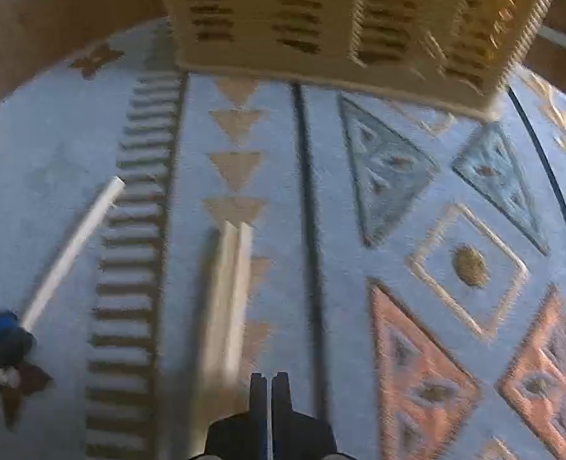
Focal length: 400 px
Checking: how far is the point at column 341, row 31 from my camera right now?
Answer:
roughly 0.170 metres
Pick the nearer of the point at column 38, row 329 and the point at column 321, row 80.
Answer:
the point at column 38, row 329
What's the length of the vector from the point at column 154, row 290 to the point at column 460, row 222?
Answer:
roughly 0.131 metres
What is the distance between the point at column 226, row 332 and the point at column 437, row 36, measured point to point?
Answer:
roughly 0.159 metres
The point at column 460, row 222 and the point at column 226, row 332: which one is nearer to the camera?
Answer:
the point at column 226, row 332
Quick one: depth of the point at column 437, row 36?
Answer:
roughly 0.159 metres
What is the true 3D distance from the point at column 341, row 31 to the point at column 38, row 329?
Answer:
roughly 0.190 metres
